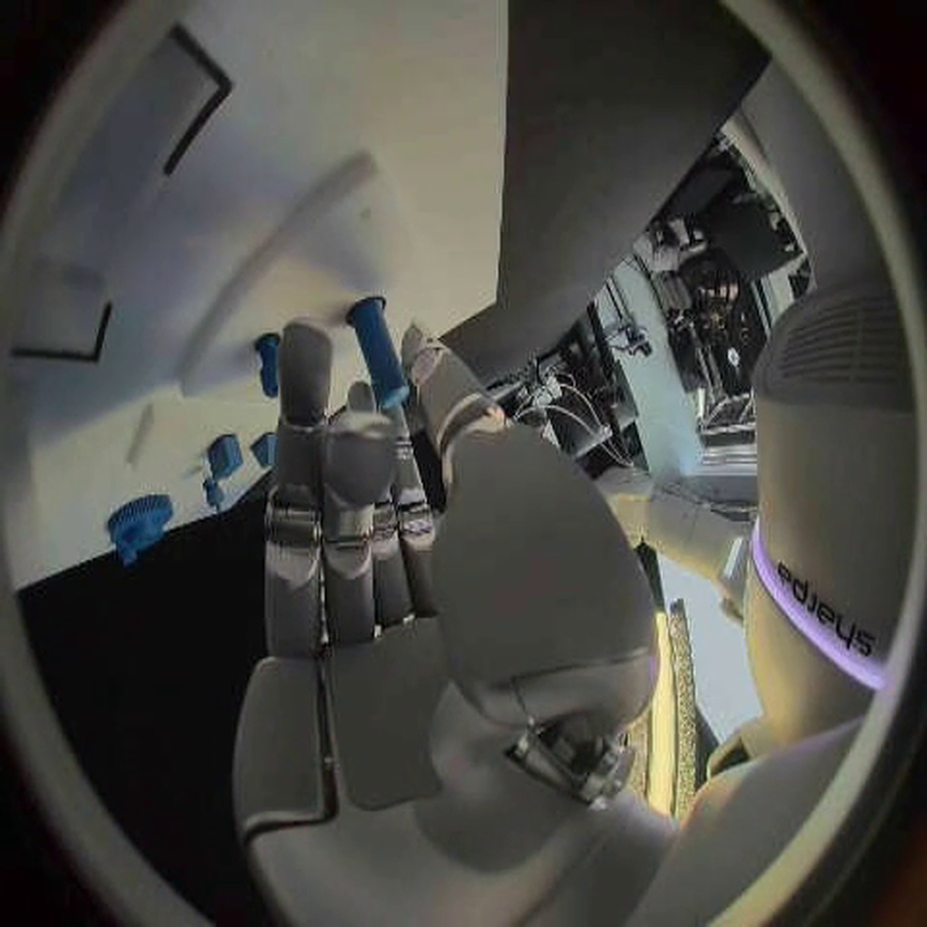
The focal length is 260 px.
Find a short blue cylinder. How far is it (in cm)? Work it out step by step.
Location: (387, 377)
Edge pixels: (363, 300), (392, 406)
Apparent size = √((392 − 363)² + (406 − 300)²) = 110 px
True size ≈ 4.7 cm
Depth = focal length × true size / apparent size = 260 × 4.7 / 110 = 11.1 cm
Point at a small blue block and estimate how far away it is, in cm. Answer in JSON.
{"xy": [223, 454], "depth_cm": 12.3}
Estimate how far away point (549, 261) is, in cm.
19.1
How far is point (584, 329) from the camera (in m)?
0.50
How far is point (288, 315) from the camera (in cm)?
9.2
